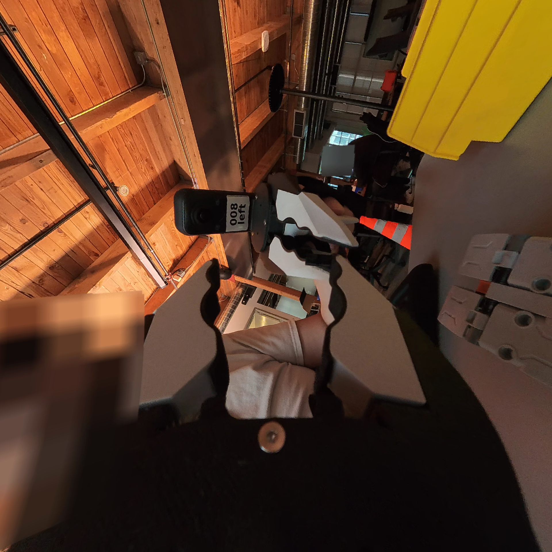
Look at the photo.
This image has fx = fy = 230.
does the point at column 378, row 125 exceed 1.2 meters in distance from the camera
yes

Which is nearer in depth, the point at column 142, row 277 or the point at column 119, row 256?
The point at column 119, row 256 is closer to the camera.

How far back from the lens is the point at column 404, row 269? A rough figure will do.
It's about 2.6 meters away.

Of the two, the point at column 164, row 228 and the point at column 478, row 299, which is closest to the camera?
Closer: the point at column 478, row 299

What is the depth value of the point at column 461, row 112? A rough figure will do.
Maybe 0.2 meters.

Let me check the distance from the point at column 119, row 256 to the point at column 404, row 269. A rough figure will do.
Estimated: 3.4 meters.

